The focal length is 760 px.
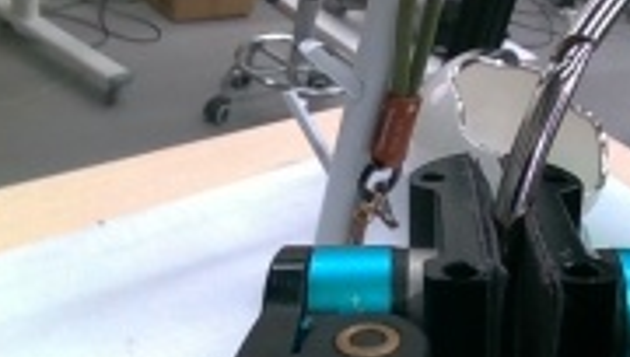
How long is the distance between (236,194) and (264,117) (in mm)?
1416

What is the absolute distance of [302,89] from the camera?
6.289 feet

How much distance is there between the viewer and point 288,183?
532 millimetres

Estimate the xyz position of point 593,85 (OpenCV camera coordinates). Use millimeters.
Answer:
(1020, -341, 2670)

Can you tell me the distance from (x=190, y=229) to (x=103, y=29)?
1858 millimetres

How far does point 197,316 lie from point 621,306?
348mm

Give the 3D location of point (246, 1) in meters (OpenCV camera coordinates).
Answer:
(-0.207, -0.562, 2.455)

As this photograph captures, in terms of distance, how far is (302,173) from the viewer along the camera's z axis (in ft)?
1.79

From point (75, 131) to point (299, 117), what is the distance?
1435mm

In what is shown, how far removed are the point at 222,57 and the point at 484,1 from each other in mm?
935

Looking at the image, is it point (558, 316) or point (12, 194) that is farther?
point (12, 194)

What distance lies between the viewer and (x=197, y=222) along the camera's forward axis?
476 millimetres

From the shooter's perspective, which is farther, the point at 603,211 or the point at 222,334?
the point at 603,211

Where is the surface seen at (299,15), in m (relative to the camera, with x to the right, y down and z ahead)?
(-0.032, -0.397, 1.867)

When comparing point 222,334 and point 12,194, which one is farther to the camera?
point 12,194

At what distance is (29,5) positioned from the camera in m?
1.99

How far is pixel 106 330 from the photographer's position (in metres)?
0.39

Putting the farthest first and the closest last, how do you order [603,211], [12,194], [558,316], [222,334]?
[603,211] > [12,194] > [222,334] > [558,316]

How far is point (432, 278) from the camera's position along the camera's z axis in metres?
0.08

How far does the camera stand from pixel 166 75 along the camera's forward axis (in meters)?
2.05

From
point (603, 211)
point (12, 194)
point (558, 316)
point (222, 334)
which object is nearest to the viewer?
point (558, 316)

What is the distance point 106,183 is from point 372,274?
46.0 centimetres

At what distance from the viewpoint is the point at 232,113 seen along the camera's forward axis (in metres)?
1.92
